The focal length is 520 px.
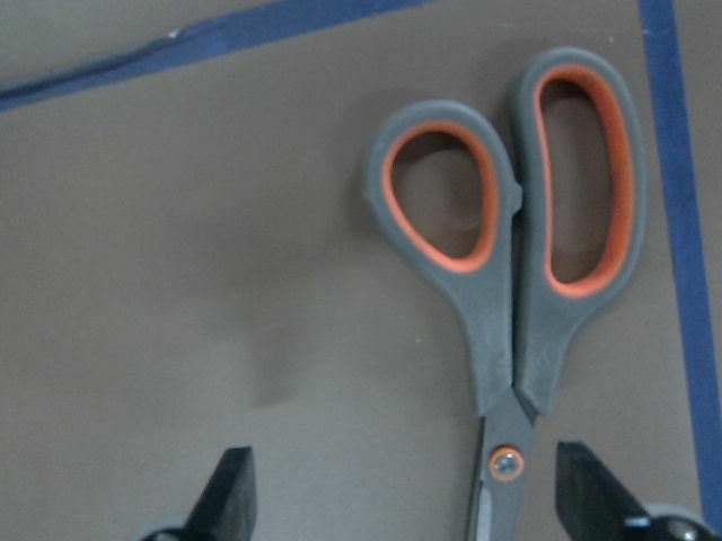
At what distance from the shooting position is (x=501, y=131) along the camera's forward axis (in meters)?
0.152

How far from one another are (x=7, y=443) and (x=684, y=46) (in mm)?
237

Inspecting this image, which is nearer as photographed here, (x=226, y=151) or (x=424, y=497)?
(x=226, y=151)

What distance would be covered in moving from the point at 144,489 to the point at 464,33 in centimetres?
17.1

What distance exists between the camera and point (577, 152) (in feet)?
0.506

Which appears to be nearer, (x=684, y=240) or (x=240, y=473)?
(x=240, y=473)

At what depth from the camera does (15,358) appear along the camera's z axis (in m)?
0.159

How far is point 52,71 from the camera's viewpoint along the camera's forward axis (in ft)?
0.477

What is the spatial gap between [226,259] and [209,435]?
0.057 metres

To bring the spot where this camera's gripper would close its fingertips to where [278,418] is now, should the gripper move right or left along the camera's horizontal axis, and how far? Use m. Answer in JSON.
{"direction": "left", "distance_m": 0.039}

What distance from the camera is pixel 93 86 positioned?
0.481 ft

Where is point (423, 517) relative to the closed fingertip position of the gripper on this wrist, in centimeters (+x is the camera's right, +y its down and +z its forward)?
(0.8, 2.4, 1.3)

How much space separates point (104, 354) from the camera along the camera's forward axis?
16.0cm

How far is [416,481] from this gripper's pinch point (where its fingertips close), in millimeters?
17

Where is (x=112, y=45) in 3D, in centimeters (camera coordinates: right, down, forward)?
(-6.9, -6.3, 14.5)

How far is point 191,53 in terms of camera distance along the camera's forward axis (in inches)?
5.75

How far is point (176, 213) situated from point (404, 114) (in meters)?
0.072

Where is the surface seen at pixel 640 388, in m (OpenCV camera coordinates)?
(0.090, 0.038, 0.169)

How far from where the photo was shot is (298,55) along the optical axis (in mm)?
147

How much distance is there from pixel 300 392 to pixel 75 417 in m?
0.071

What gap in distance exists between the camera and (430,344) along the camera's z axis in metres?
0.163

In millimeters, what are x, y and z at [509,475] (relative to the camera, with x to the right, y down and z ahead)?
(46, 63, 163)

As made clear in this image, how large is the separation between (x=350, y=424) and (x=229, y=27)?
0.404ft

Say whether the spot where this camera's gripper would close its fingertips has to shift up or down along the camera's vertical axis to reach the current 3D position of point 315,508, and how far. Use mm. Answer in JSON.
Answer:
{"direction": "down", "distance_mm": 20}
